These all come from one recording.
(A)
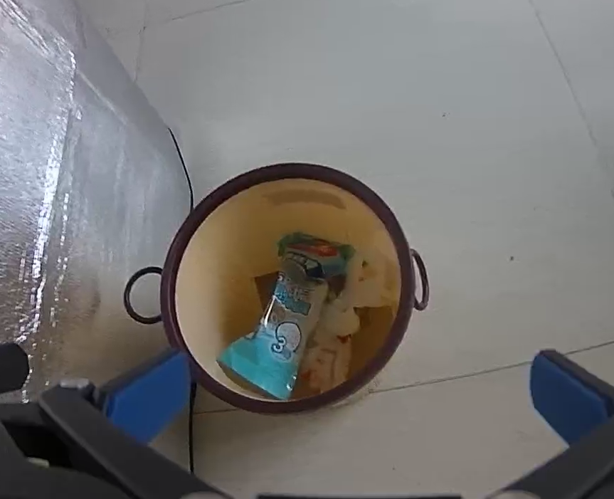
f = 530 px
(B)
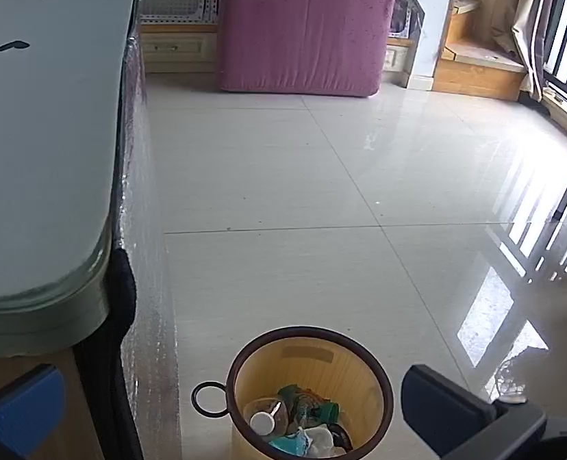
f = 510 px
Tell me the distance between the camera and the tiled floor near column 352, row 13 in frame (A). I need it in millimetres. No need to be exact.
958
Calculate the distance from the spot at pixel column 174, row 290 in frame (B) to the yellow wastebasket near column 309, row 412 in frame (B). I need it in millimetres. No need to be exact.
533
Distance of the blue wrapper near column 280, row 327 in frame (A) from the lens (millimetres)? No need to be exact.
558
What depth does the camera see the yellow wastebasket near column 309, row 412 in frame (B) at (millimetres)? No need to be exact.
815
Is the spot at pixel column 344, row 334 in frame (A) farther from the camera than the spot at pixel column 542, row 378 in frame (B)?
No.
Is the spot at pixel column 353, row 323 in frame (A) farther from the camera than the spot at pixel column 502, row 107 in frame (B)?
No.
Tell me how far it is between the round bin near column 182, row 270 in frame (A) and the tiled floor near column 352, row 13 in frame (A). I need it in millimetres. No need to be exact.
666
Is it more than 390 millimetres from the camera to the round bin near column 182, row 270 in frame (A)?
Yes.
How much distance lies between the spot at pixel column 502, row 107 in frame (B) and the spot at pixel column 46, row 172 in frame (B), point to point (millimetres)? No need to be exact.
2857
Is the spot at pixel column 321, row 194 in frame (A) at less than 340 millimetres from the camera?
No.
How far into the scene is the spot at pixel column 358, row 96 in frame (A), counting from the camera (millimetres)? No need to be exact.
883
